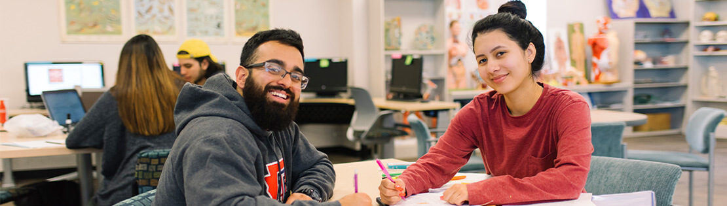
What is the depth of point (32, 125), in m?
3.09
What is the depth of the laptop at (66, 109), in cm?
359.2
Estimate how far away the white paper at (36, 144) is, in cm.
279.5
